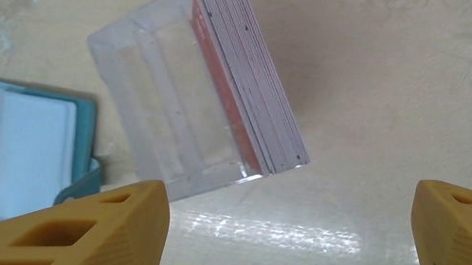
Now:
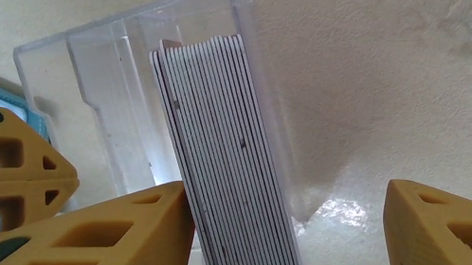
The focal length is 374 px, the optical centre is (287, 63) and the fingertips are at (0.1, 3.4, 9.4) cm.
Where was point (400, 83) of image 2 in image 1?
[336, 30]
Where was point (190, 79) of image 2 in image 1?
[216, 0]
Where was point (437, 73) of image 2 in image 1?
[356, 19]
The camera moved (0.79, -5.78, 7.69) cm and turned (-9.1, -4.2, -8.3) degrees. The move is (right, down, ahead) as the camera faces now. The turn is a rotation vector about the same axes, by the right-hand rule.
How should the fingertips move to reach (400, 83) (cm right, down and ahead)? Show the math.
Same point in image 1: (336, 30)
Lens distortion: small
Without the rotation = (336, 30) rotated by (9.1, 4.2, 8.3) degrees = (375, -22)
Shift in y = -22 - 83 = -105 px
Pixels from centre = -22 - 63 = -85 px
Depth = (focal length * move down - pixels from centre * move ahead) / shift = (374 * (-5.78) - (-85) * 7.69) / (-105) = (-2161.72 - (-653.65)) / (-105) = -1508.07 / (-105) = 14.4 cm
Right of the camera = (x - centre x) * depth / focal length = (400 - 287) * 14.4 / 374 = 4.4 cm
Down from the camera = (y - centre y) * depth / focal length = (83 - 63) * 14.4 / 374 = 0.8 cm
Offset = (right, down, depth) - fingertips = (4.4, 0.8, 14.4) - (0.1, 3.4, 9.4) = (4.3, -2.6, 5.0) cm
Between the fingers? no
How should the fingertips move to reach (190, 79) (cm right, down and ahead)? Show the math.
Same point in image 1: (216, 0)
Lens distortion: small
Without the rotation = (216, 0) rotated by (9.1, 4.2, 8.3) degrees = (256, -70)
Shift in y = -70 - 79 = -149 px
Pixels from centre = -70 - 63 = -133 px
Depth = (focal length * move down - pixels from centre * move ahead) / shift = (374 * (-5.78) - (-133) * 7.69) / (-149) = (-2161.72 - (-1022.77)) / (-149) = -1138.95 / (-149) = 7.6 cm
Right of the camera = (x - centre x) * depth / focal length = (190 - 287) * 7.6 / 374 = -2.0 cm
Down from the camera = (y - centre y) * depth / focal length = (79 - 63) * 7.6 / 374 = 0.3 cm
Offset = (right, down, depth) - fingertips = (-2.0, 0.3, 7.6) - (0.1, 3.4, 9.4) = (-2.1, -3.1, -1.8) cm
Between the fingers? no
